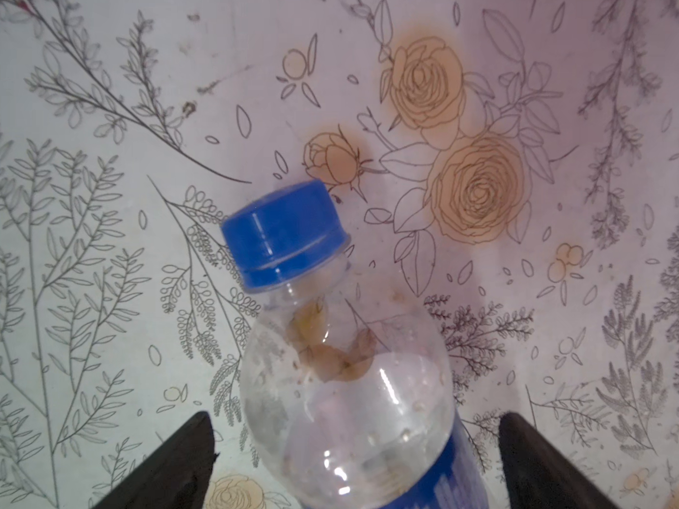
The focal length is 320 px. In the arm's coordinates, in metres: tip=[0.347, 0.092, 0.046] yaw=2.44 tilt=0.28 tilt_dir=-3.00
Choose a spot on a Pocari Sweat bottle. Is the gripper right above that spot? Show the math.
Pocari Sweat bottle: at (357, 430)
Spot straight below the gripper: (356, 433)
Gap right in the image ≈ -0.002 m
Gap up in the image ≈ 0.012 m
Image right, in the arm's axes = (cos(yaw), sin(yaw)) = (cos(2.44), sin(2.44)) = (-0.764, 0.645)
Image up, in the arm's axes = (-sin(yaw), cos(yaw)) = (-0.645, -0.764)
Move = gap right · image right + gap up · image up = -0.002 · (-0.764, 0.645) + 0.012 · (-0.645, -0.764) = (-0.006, -0.010) m
Target = tip + move = (0.347, 0.092) + (-0.006, -0.010) = (0.341, 0.082) m
Distance to move = √((-0.006)² + (-0.010)²) = 0.012 m
Lined up (within 0.02 m)? 0.012 < 0.02, so yes
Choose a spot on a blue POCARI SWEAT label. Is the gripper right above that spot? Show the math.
Blue POCARI SWEAT label: at (447, 494)
Spot straight below the gripper: (356, 433)
Gap right in the image ≈ 0.022 m
Gap up in the image ≈ -0.009 m
Image right, in the arm's axes = (cos(yaw), sin(yaw)) = (cos(2.44), sin(2.44)) = (-0.764, 0.645)
Image up, in the arm's axes = (-sin(yaw), cos(yaw)) = (-0.645, -0.764)
Move = gap right · image right + gap up · image up = 0.022 · (-0.764, 0.645) + (-0.009) · (-0.645, -0.764) = (-0.011, 0.021) m
Target = tip + move = (0.347, 0.092) + (-0.011, 0.021) = (0.336, 0.113) m
Distance to move = √((-0.011)² + 0.021²) = 0.024 m
Lined up (within 0.02 m)? 0.024 ≥ 0.02, so no
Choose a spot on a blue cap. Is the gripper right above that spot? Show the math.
Blue cap: at (283, 233)
Spot straight below the gripper: (356, 433)
Gap right in the image ≈ -0.017 m
Gap up in the image ≈ 0.056 m
Image right, in the arm's axes = (cos(yaw), sin(yaw)) = (cos(2.44), sin(2.44)) = (-0.764, 0.645)
Image up, in the arm's axes = (-sin(yaw), cos(yaw)) = (-0.645, -0.764)
Move = gap right · image right + gap up · image up = -0.017 · (-0.764, 0.645) + 0.056 · (-0.645, -0.764) = (-0.023, -0.054) m
Target = tip + move = (0.347, 0.092) + (-0.023, -0.054) = (0.324, 0.038) m
Distance to move = √((-0.023)² + (-0.054)²) = 0.059 m
Lined up (within 0.02 m)? 0.059 ≥ 0.02, so no
